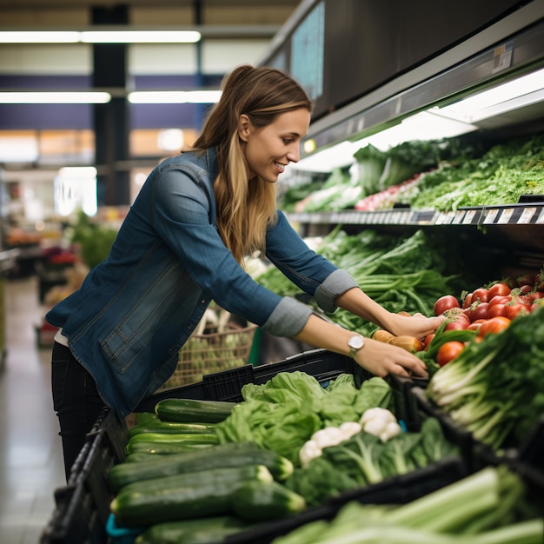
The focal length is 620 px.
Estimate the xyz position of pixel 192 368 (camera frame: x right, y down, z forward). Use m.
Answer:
(-0.45, 0.55, 3.51)

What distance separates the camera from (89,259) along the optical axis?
28.7 ft

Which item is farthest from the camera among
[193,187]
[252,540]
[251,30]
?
[251,30]

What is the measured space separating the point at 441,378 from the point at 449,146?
2.73 metres

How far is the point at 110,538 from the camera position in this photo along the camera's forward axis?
1601 mm

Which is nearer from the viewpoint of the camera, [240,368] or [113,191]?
[240,368]

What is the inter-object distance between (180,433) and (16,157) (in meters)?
18.6

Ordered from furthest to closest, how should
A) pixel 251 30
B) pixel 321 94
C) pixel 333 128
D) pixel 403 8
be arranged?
1. pixel 251 30
2. pixel 321 94
3. pixel 333 128
4. pixel 403 8

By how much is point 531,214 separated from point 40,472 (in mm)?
3649

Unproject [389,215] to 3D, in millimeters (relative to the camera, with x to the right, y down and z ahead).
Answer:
(671, -319, 3521)

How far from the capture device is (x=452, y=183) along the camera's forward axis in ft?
11.2

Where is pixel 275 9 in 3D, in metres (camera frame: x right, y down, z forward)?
(0.09, -6.15, 14.50)

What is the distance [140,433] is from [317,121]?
3273 millimetres

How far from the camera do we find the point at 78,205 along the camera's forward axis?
20328 millimetres

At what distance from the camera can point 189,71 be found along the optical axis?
53.0 feet

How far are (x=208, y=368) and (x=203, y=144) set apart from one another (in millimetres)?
1582

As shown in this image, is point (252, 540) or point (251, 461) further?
point (251, 461)

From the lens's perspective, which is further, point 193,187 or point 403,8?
point 403,8

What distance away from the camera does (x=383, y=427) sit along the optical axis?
1664 millimetres

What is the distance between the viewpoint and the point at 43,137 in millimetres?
18438

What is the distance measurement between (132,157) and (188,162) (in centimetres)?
1584

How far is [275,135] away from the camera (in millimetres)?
2158

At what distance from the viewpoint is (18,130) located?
1805 cm
